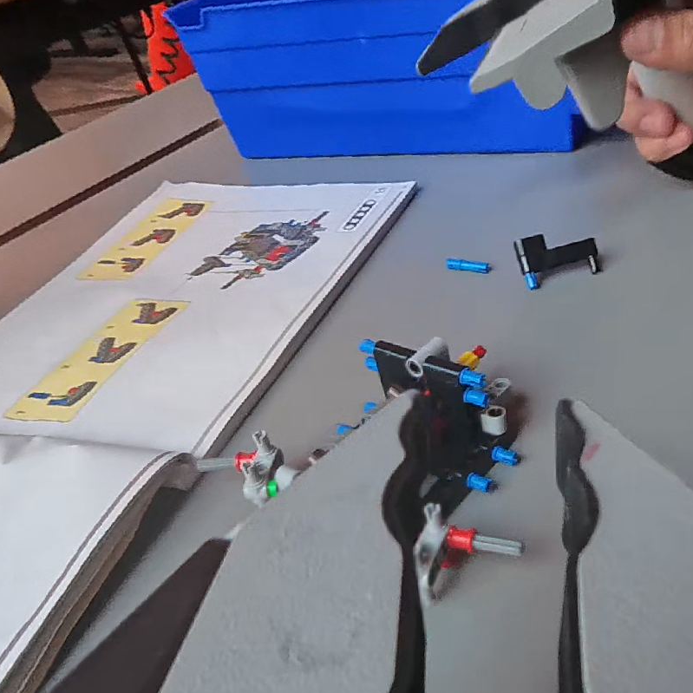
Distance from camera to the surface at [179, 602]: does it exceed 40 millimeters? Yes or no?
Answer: Yes
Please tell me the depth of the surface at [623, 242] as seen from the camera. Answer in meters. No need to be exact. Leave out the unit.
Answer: 0.36
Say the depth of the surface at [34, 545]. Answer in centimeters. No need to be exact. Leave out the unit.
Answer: 27
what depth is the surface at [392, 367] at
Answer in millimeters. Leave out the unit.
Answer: 260
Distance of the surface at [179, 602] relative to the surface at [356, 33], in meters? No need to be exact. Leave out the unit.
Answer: 0.46
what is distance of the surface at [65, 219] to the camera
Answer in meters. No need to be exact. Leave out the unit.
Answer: 0.58
